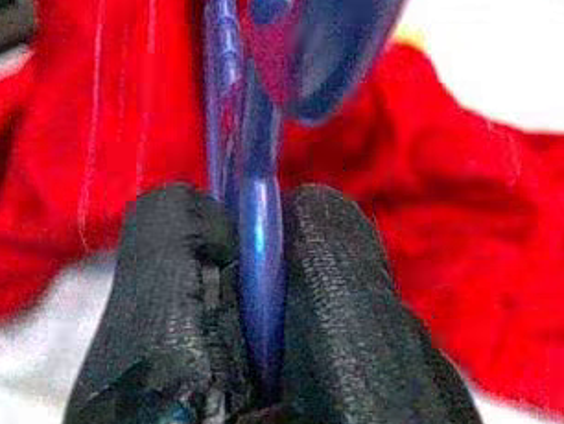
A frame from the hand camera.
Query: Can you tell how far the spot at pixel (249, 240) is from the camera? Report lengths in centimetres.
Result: 7.7 centimetres from the camera.
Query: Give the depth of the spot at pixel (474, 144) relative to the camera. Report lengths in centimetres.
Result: It's 34.5 centimetres away.
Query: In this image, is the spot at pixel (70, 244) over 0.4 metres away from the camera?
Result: No
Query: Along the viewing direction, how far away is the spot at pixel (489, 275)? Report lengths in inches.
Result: About 12.4 inches from the camera.
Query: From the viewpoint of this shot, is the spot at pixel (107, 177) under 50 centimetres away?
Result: Yes
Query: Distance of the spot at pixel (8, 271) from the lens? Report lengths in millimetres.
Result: Close to 241 millimetres.
